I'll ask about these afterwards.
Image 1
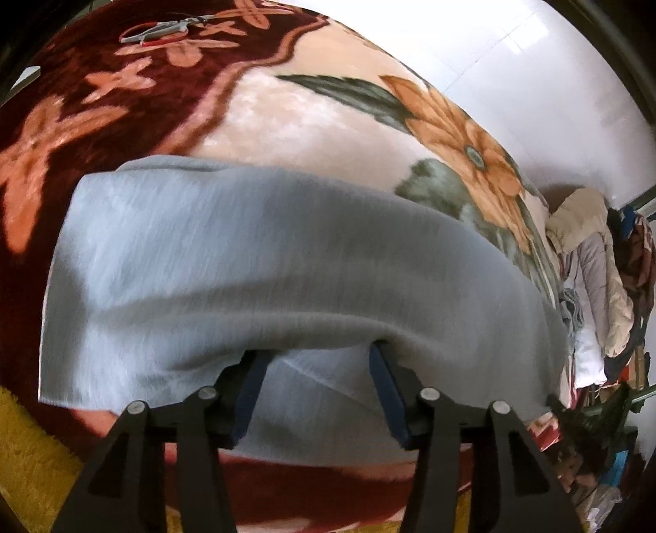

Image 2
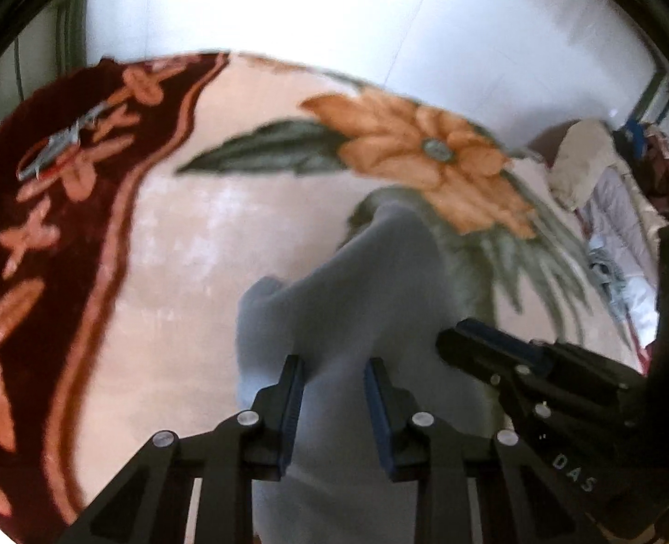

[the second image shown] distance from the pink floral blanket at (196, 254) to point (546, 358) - 23.9 centimeters
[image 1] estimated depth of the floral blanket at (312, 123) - 20.0 centimeters
